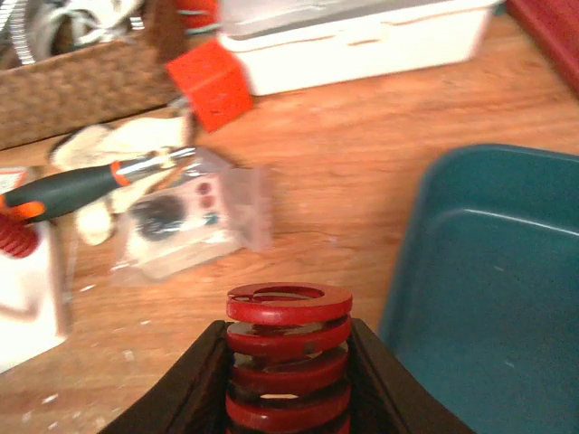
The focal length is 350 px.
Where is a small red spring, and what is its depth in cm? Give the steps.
Location: (288, 383)
Edges: (235, 358), (347, 359)
Size in the image = √((347 - 235)² + (359 - 358)²) = 112 px
Physical size ≈ 2.5 cm
Depth = focal length × physical size / size in the image = 350 × 2.5 / 112 = 7.8 cm
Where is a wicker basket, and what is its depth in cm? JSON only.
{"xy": [57, 95], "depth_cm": 36.1}
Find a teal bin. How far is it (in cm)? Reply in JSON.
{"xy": [481, 316], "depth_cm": 23.9}
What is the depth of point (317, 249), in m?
0.288
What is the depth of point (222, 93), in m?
0.348
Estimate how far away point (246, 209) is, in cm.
26.7
